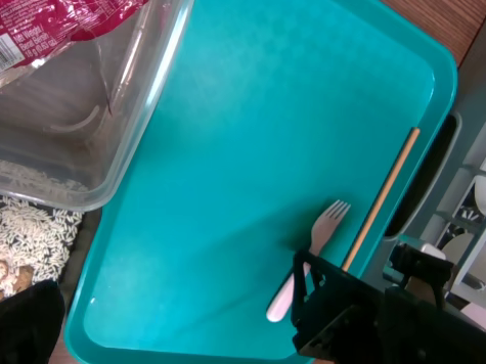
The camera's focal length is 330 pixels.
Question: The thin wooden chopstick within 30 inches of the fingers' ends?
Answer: Yes.

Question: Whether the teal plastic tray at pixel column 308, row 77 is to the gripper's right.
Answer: Yes.

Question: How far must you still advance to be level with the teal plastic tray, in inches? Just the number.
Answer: 9.8

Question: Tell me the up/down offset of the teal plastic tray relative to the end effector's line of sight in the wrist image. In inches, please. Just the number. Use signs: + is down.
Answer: -0.9

